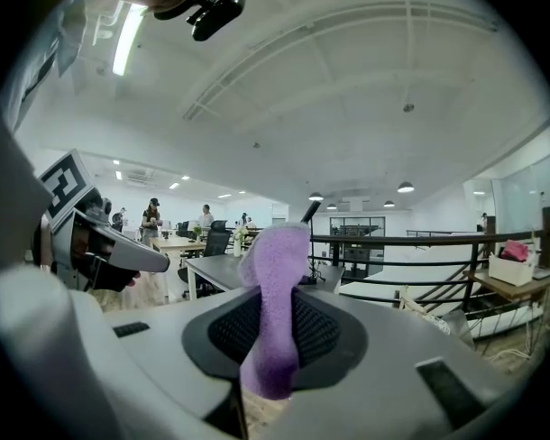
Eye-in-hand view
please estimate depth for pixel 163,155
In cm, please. Roughly 216.6 cm from the viewpoint.
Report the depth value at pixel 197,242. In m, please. The depth is 2.179 m.
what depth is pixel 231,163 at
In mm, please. 3306 mm or so.
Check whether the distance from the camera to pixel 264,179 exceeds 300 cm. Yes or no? yes
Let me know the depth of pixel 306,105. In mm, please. It's roughly 2320 mm from the lens.
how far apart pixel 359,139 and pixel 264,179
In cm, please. About 298.6 cm apart.
